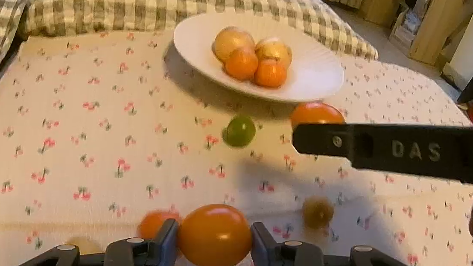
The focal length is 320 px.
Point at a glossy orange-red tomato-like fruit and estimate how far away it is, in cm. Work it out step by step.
Pixel: (150, 220)
Opposite edges: (138, 233), (173, 212)
Size in pixels = sqrt((173 - 138)^2 + (233 - 212)^2) = 41 px
Actual size ≈ 2.8 cm
Depth = focal length * actual size / size in pixels = 320 * 2.8 / 41 = 21.9 cm
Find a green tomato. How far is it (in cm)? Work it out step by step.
Pixel: (240, 131)
Opposite edges: (233, 146), (248, 116)
Size in pixels = sqrt((248 - 233)^2 + (146 - 116)^2) = 34 px
Actual size ≈ 3.1 cm
Depth = focal length * actual size / size in pixels = 320 * 3.1 / 34 = 29.2 cm
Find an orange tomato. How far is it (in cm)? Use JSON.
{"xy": [214, 237], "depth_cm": 13.0}
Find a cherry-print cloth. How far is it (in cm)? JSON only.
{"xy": [96, 131], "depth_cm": 28.5}
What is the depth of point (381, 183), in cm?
30.3
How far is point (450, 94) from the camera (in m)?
1.43
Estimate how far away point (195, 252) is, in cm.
13.2
